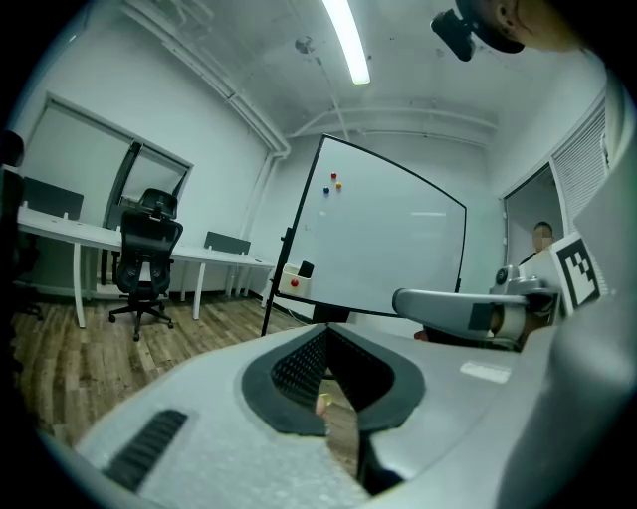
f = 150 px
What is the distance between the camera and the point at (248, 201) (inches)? 93.1 in, roughly.
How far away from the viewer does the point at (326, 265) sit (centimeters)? 71.6 cm from the camera.
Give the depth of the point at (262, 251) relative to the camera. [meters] Looks like 2.539 m.
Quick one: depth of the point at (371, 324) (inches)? Maybe 72.9 in.
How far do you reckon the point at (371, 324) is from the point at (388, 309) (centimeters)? About 128.1 cm apart.
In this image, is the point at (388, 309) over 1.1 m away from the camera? no
